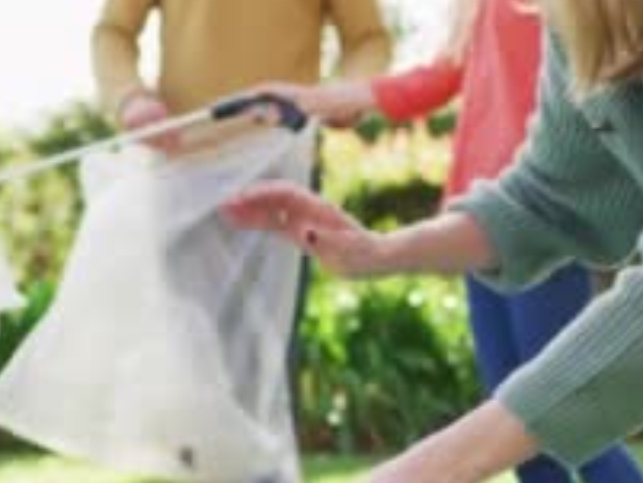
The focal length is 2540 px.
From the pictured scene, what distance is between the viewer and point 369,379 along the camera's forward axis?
7705mm

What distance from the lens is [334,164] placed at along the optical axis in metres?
11.4

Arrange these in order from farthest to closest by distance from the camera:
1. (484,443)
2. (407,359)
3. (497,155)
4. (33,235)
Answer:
(33,235)
(407,359)
(497,155)
(484,443)

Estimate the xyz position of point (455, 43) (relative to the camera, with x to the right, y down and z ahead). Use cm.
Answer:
(21, -31, 395)

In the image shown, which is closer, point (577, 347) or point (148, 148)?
point (577, 347)

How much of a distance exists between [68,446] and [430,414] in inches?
139

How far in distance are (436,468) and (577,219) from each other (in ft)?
2.39

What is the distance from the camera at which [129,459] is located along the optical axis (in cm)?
423

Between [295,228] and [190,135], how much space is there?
1560 millimetres

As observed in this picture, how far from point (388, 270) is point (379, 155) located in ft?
28.7

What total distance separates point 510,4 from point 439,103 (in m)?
0.36

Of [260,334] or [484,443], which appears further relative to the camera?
[260,334]

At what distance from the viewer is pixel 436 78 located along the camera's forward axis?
4.05 meters

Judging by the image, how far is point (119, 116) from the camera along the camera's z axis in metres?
4.41

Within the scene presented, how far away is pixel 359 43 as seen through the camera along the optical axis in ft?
14.7

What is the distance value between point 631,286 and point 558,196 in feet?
2.08

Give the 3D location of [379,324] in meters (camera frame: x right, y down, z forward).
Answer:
(0.18, 0.25, 7.77)

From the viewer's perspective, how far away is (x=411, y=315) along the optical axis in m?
7.78

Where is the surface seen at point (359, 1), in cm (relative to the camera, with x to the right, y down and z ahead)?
(7, -42, 448)

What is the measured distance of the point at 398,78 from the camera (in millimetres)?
4043

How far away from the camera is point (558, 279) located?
3.74 meters

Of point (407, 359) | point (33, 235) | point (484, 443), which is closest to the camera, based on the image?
point (484, 443)

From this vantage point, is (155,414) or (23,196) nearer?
(155,414)
